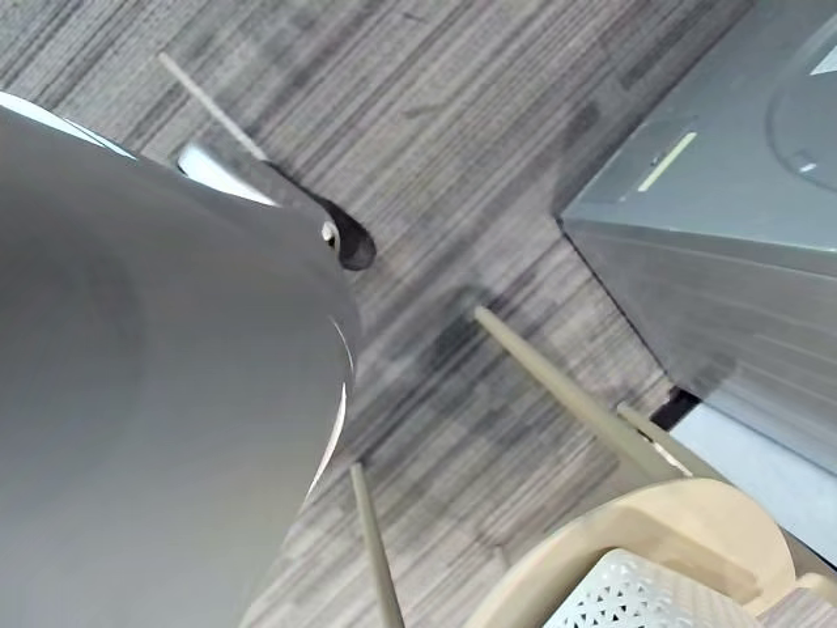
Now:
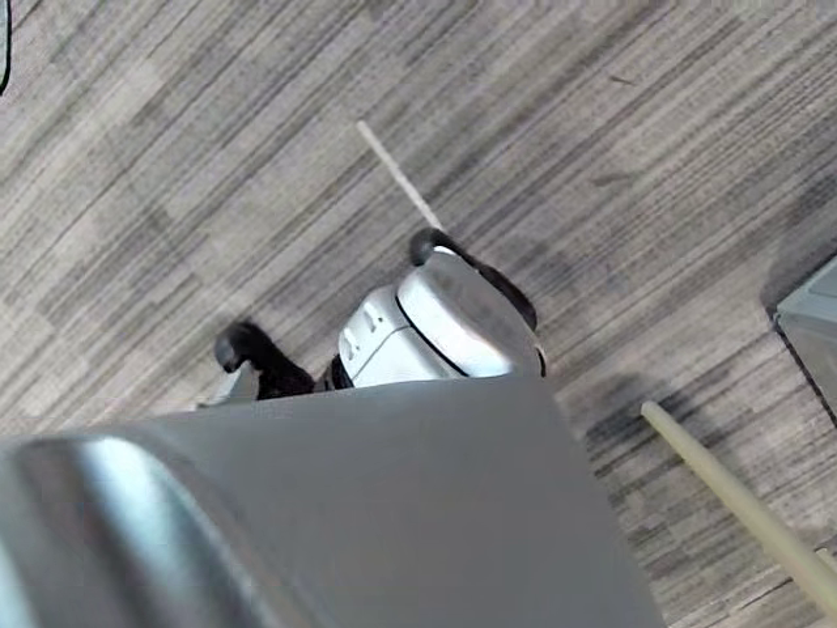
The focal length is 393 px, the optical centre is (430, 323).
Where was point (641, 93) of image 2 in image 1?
[433, 30]
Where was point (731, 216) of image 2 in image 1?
[520, 143]
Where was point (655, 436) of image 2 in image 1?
[488, 335]
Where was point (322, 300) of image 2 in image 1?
hidden
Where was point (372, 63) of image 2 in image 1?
out of view
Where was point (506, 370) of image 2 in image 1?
moved
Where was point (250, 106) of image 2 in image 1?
[31, 42]
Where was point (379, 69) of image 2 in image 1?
[173, 0]
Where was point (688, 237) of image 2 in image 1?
[490, 162]
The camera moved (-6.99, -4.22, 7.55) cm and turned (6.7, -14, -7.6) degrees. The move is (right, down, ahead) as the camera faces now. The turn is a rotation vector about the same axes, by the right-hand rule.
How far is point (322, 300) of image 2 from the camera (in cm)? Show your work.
Match in image 1: hidden, so can't triangulate
Depth by eye ≈ 53.5 cm
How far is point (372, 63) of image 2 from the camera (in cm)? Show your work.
Match in image 1: out of view, so can't triangulate
Depth by eye ≈ 51.3 cm
